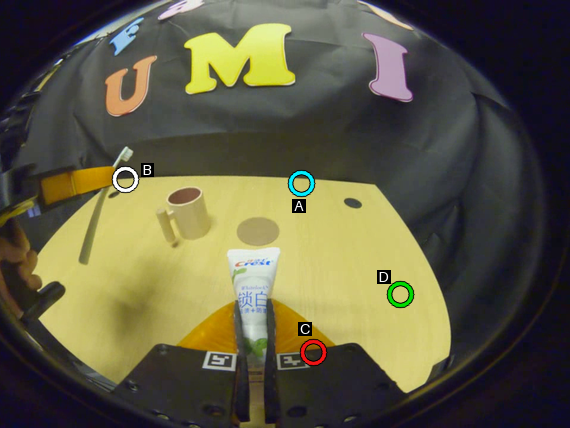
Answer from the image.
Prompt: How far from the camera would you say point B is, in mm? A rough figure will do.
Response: That's 603 mm.

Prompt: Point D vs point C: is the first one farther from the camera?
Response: yes

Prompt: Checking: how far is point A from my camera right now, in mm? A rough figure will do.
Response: Roughly 589 mm.

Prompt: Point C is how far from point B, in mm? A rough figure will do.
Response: They're about 924 mm apart.

